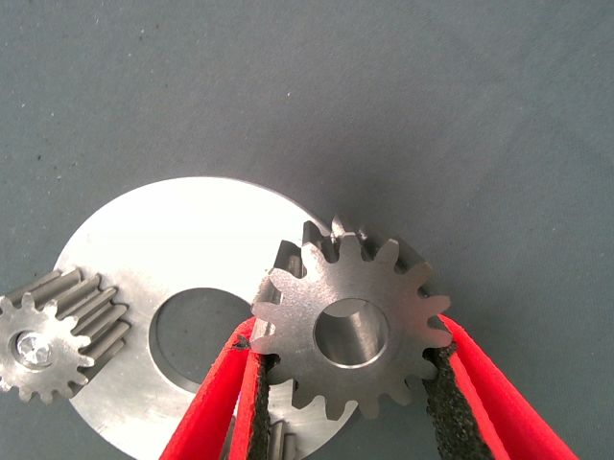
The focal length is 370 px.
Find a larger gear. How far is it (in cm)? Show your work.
Position in the image: (333, 349)
Endpoints: (274, 287), (436, 369)
Apparent size = √((436 − 274)² + (369 − 287)²) = 182 px
True size ≈ 3.8 cm
Depth = focal length × true size / apparent size = 370 × 3.8 / 182 = 7.7 cm
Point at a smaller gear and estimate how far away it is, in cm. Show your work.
Position in the image: (62, 330)
Endpoints: (64, 274), (64, 396)
Apparent size = 396 − 274 = 122 px
True size ≈ 4.3 cm
Depth = focal length × true size / apparent size = 370 × 4.3 / 122 = 13.0 cm
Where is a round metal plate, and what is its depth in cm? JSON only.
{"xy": [176, 235], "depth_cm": 14.4}
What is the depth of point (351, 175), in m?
0.148
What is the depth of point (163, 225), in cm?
14.3
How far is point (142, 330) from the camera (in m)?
0.153
